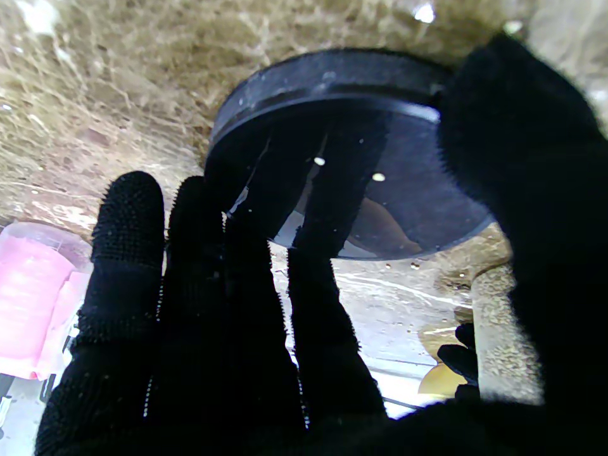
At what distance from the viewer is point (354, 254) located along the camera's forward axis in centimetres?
12.9

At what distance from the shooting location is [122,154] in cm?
12.0

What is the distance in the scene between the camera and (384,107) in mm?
73

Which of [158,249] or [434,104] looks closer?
[434,104]

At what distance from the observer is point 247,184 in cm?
10.3

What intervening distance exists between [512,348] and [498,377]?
16mm

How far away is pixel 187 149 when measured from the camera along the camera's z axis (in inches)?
4.39

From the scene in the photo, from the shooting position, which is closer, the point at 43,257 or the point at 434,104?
the point at 434,104

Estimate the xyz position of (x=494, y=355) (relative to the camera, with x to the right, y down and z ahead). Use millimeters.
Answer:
(83, 56, 159)

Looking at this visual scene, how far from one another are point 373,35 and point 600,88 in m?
0.050

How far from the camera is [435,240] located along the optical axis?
0.389ft

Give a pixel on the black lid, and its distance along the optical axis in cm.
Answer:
(346, 158), 8.9 cm

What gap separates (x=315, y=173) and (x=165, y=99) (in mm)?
47

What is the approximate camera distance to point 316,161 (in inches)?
3.57

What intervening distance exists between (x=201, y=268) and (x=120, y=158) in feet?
0.193

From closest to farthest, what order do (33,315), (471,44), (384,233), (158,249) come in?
(471,44)
(158,249)
(384,233)
(33,315)

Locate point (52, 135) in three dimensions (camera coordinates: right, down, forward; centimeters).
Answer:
(-9.0, -3.3, 11.5)

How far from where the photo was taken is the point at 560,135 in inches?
2.19
